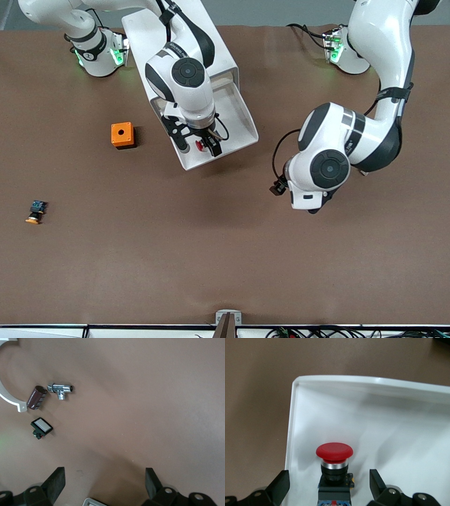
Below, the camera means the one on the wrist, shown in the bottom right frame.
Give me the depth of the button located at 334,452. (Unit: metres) 0.141 metres
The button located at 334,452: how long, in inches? 1.6 inches
